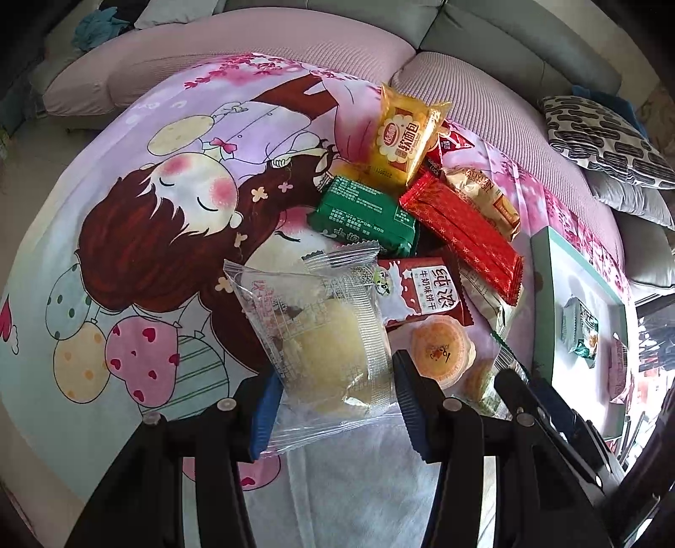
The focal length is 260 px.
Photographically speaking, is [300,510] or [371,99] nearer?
[300,510]

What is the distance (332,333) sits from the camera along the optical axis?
98 millimetres

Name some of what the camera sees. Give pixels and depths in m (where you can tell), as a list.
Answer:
- clear-wrapped yellow pastry (333, 350)
- cartoon-print pink cloth (168, 202): 0.164 m

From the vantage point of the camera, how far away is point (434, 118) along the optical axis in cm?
16.9

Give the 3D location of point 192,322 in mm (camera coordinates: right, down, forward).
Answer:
(-92, 21, 147)

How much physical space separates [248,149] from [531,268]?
308 millimetres

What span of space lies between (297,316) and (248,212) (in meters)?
0.117

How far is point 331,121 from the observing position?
0.222 m

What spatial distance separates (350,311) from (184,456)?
0.083 metres

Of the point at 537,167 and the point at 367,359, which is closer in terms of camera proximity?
the point at 367,359

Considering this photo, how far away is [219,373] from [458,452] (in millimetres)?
136

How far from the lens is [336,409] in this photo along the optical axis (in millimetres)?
100

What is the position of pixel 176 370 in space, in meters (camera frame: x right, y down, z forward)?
(-0.099, 0.050, 0.134)

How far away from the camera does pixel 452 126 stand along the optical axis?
0.289 metres

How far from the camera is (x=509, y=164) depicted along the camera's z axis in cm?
29.5

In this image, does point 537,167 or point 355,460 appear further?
point 537,167

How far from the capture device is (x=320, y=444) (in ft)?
0.457

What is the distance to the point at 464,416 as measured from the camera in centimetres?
6.8
